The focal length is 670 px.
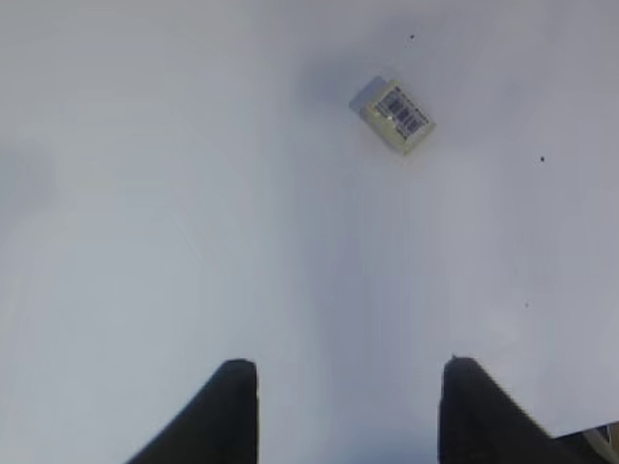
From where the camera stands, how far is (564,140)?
35.0 centimetres

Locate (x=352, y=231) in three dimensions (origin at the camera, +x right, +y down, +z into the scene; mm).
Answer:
(22, 0, 336)

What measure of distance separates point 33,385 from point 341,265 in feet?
0.51

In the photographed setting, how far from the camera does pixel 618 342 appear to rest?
13.92 inches

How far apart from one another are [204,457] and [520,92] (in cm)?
30.6

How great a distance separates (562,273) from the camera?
349 mm

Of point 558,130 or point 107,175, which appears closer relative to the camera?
point 107,175

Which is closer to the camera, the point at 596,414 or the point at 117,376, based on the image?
the point at 117,376

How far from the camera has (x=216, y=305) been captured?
328mm

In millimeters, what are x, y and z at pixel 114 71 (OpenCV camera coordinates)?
(-92, -76, 323)

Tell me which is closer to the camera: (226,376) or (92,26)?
(226,376)

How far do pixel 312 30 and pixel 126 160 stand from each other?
11.1 cm

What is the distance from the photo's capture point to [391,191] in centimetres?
33.8

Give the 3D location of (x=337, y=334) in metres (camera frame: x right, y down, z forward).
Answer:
(0.014, 0.052, 0.335)

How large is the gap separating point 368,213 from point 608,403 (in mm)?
165

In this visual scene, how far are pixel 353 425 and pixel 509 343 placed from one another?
0.301ft

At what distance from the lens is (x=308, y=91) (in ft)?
1.09

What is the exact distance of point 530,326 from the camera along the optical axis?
347mm

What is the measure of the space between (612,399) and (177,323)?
23.2cm

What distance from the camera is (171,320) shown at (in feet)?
1.07

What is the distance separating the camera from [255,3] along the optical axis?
0.33m

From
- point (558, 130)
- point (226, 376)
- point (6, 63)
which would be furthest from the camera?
point (558, 130)

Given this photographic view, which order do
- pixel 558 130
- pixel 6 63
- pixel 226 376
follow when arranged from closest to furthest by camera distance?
pixel 226 376
pixel 6 63
pixel 558 130
